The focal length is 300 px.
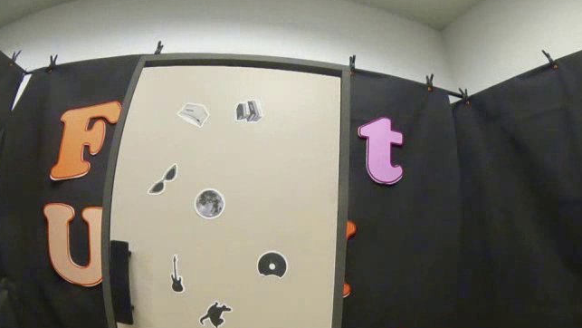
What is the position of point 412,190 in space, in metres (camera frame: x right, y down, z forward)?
(0.525, 0.119, 1.173)

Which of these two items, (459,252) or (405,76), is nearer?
(459,252)

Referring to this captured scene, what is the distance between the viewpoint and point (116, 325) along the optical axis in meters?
0.361

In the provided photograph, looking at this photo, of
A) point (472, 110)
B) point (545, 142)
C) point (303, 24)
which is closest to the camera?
point (545, 142)

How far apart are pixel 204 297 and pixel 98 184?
0.743m

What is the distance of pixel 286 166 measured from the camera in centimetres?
46.4

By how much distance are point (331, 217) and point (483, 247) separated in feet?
3.006

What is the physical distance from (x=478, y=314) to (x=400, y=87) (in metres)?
1.219

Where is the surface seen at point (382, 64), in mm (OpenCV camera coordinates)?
(513, -677, 1554)

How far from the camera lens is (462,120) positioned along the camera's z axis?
1252mm

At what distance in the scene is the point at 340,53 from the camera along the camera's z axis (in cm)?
150.8

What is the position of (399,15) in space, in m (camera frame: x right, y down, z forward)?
(0.761, -1.300, 1.808)

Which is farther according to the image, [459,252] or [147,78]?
[459,252]

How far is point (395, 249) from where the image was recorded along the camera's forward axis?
1.100 meters

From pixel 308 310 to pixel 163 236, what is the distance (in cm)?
26.8

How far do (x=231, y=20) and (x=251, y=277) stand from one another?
149.7cm

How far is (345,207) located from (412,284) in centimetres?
90.4

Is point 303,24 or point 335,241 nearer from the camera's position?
point 335,241

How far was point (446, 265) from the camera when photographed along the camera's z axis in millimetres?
1101

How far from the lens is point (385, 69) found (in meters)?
1.542

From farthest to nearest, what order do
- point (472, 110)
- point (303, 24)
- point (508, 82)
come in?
point (303, 24), point (472, 110), point (508, 82)

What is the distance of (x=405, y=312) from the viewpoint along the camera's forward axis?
103.7 centimetres

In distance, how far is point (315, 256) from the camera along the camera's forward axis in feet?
1.410
